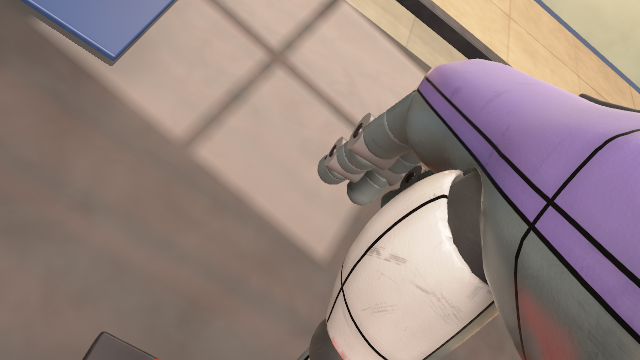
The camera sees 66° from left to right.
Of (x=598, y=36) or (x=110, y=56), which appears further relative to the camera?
(x=598, y=36)

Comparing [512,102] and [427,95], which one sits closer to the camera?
[512,102]

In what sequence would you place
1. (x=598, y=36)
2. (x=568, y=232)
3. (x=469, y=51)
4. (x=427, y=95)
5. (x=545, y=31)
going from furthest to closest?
1. (x=598, y=36)
2. (x=545, y=31)
3. (x=469, y=51)
4. (x=427, y=95)
5. (x=568, y=232)

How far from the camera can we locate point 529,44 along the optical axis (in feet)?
9.684

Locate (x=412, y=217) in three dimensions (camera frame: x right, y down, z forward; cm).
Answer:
(1.7, 0.7, 9.1)

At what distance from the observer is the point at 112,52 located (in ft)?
1.076

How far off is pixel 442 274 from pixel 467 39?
1.834ft

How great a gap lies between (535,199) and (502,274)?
0.012 m

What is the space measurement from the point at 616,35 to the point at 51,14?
3.991 meters

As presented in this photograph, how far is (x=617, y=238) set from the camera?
59mm

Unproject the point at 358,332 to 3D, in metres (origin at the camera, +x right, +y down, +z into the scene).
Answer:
(0.008, 0.031, 0.100)

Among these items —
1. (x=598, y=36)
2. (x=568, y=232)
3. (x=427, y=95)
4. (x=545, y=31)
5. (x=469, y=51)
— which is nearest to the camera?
(x=568, y=232)

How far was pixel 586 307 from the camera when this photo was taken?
5.8cm

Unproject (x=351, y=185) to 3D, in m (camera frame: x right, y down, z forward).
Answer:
(0.014, 0.002, 0.222)

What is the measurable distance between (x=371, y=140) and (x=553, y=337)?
0.110 metres

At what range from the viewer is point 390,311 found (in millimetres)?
93

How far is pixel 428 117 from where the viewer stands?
0.384 ft

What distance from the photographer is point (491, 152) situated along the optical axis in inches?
3.40

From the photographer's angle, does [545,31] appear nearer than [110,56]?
No

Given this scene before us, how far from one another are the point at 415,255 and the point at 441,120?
36mm

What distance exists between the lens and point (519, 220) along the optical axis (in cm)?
7.1

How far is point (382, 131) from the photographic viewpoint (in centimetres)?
16.1

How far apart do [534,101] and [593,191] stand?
31 millimetres
